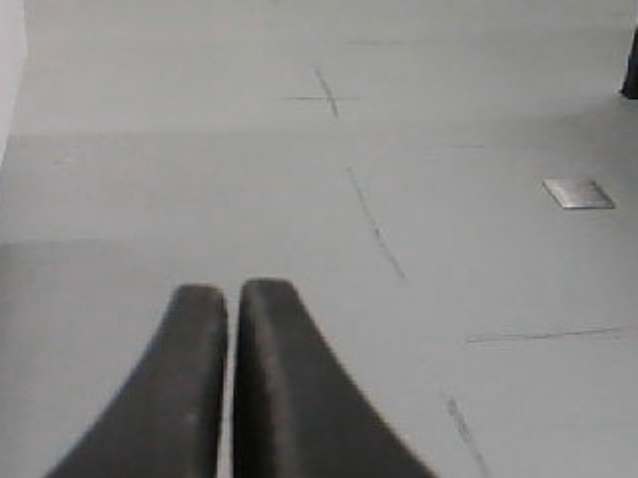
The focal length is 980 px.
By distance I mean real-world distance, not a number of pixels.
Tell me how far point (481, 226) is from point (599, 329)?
34.8 centimetres

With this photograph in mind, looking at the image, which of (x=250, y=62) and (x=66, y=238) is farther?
(x=250, y=62)

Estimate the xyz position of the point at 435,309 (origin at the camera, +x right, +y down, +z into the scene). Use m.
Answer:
(0.199, 0.119, 1.755)

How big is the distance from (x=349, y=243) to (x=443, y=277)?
190 millimetres

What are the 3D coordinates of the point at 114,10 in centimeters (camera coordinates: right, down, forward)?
(-64.2, -71.4, 299.9)

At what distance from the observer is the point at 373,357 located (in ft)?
5.363

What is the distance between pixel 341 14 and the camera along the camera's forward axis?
3.081 metres

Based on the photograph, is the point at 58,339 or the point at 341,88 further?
the point at 341,88

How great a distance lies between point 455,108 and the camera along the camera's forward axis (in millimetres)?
2506

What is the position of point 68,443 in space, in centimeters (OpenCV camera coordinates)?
(-35.5, 28.7, 142.3)

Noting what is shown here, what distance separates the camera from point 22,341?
159.9cm

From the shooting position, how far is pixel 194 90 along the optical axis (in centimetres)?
249.1

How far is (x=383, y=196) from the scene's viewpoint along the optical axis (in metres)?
2.087

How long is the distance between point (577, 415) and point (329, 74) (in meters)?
1.334

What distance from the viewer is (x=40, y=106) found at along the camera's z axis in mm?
2347

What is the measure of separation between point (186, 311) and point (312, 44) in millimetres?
2784

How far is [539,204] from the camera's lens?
82.93 inches

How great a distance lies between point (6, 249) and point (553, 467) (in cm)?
100.9

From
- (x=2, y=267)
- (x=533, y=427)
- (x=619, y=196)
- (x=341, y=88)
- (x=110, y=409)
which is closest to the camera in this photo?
(x=110, y=409)

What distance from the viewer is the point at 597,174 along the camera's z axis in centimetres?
224.3

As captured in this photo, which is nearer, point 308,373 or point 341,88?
point 308,373

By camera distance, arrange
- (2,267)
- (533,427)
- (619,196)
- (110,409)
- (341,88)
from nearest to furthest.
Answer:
1. (110,409)
2. (533,427)
3. (2,267)
4. (619,196)
5. (341,88)

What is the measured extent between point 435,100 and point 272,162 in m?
0.571
